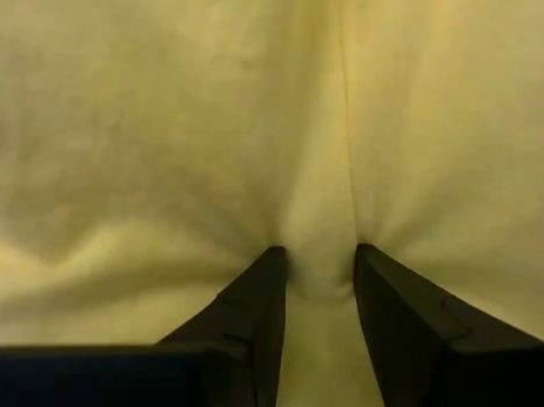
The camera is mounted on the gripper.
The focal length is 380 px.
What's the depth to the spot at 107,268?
The depth is 11 centimeters.

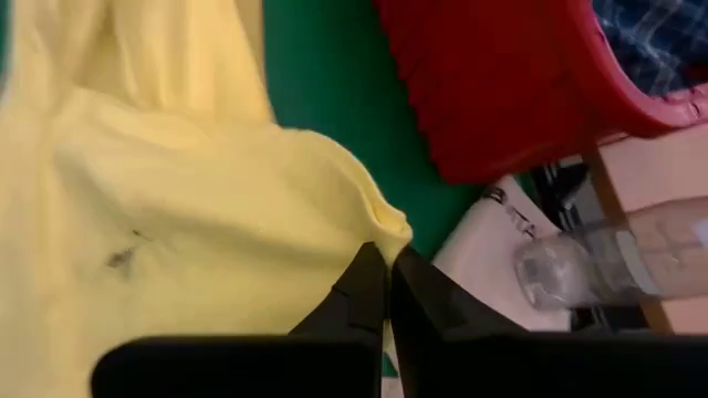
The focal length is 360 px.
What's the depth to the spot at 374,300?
The depth is 7 centimeters.

